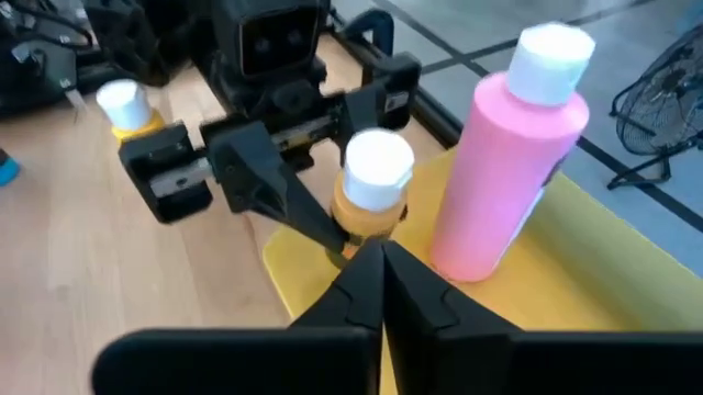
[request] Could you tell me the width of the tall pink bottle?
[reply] 0.041 m
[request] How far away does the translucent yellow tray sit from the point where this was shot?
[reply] 0.209 m
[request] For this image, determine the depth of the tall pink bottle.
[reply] 0.144 m
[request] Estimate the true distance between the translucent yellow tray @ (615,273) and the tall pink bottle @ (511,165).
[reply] 0.127 m
